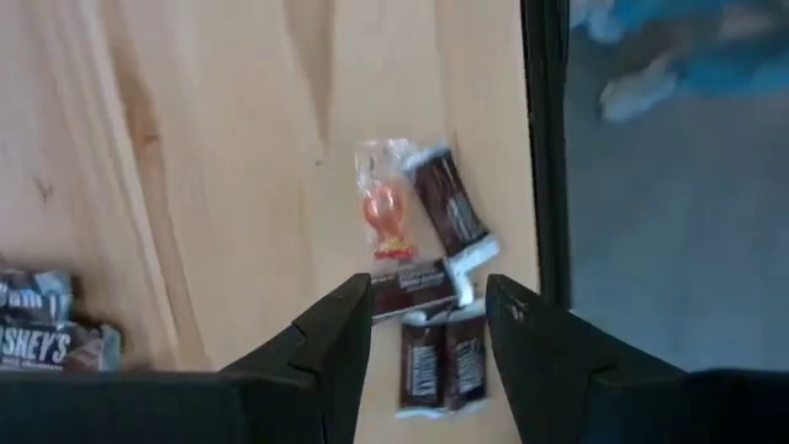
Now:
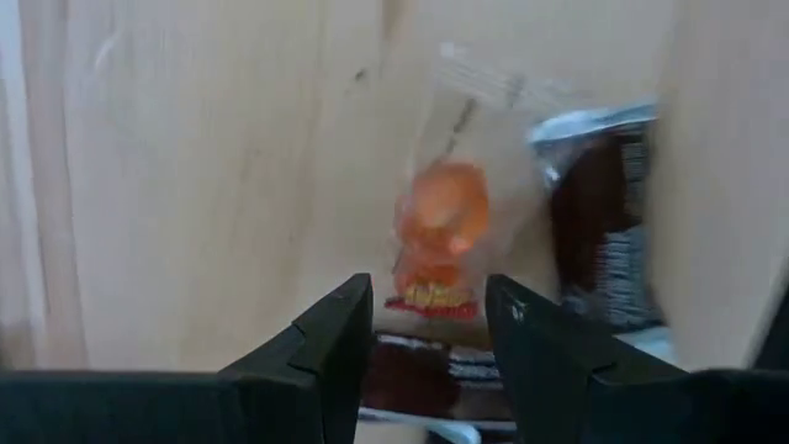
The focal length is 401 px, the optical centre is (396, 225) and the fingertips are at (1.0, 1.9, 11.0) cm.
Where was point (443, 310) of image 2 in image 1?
[400, 253]
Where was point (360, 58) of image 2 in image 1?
[315, 155]
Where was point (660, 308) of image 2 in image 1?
[484, 226]
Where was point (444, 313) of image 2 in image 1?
[401, 255]
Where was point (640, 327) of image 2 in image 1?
[479, 237]
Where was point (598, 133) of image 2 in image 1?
[427, 160]
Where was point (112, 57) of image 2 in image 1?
[194, 180]
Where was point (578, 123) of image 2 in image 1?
[418, 158]
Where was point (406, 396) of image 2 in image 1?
[387, 305]
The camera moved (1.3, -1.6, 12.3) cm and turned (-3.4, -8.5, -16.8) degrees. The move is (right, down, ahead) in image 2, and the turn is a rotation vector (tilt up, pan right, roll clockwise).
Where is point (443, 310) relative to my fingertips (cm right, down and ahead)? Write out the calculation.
In image 1: (400, 253)
Lens distortion: small
Corrected for the turn = (400, 253) rotated by (3.4, 8.5, 16.8) degrees = (454, 238)
Parallax in y = 238 − 310 = -72 px
Pixels from centre = 238 − 225 = 13 px
Depth = (focal length × move down − pixels from centre × move ahead) ÷ parallax = (401 × (-1.6) − 13 × 12.3) ÷ (-72) = (-641.6 − 159.9) ÷ (-72) = -801.5 ÷ (-72) = 11.1 cm
Right of the camera = (x − centre x) × depth ÷ focal length = (443 − 396) × 11.1 ÷ 401 = 1.3 cm
Down from the camera = (y − centre y) × depth ÷ focal length = (310 − 225) × 11.1 ÷ 401 = 2.4 cm
From the fingertips = (right, down, depth) − fingertips = (1.3, 2.4, 11.1) − (1.0, 1.9, 11.0) = (0.3, 0.5, 0.1) cm
Between the fingers? yes
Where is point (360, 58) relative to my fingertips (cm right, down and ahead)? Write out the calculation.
In image 1: (315, 155)
Lens distortion: small
Corrected for the turn = (315, 155) rotated by (3.4, 8.5, 16.8) degrees = (401, 120)
Parallax in y = 120 − 58 = 62 px
Pixels from centre = 120 − 225 = -105 px
Depth = (focal length × move down − pixels from centre × move ahead) ÷ parallax = (401 × (-1.6) − (-105) × 12.3) ÷ 62 = (-641.6 − (-1291.5)) ÷ 62 = 649.9 ÷ 62 = 10.5 cm
Right of the camera = (x − centre x) × depth ÷ focal length = (360 − 396) × 10.5 ÷ 401 = -0.9 cm
Down from the camera = (y − centre y) × depth ÷ focal length = (58 − 225) × 10.5 ÷ 401 = -4.4 cm
From the fingertips = (right, down, depth) − fingertips = (-0.9, -4.4, 10.5) − (1.0, 1.9, 11.0) = (-1.9, -6.3, -0.5) cm
Between the fingers? no
